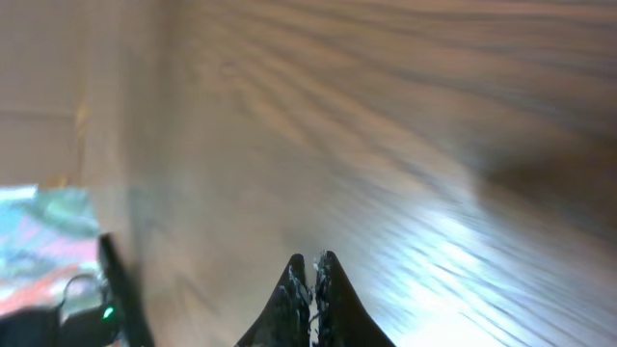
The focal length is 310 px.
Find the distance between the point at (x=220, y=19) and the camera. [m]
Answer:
Looks like 0.245m.
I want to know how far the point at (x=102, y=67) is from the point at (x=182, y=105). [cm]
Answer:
About 40.5cm.
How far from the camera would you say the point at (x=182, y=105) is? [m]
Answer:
I'd estimate 0.311m.
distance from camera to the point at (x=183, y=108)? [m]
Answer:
Estimated at 0.309m.
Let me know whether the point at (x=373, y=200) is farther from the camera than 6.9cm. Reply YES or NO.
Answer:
YES
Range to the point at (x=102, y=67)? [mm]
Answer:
Estimated at 589mm.
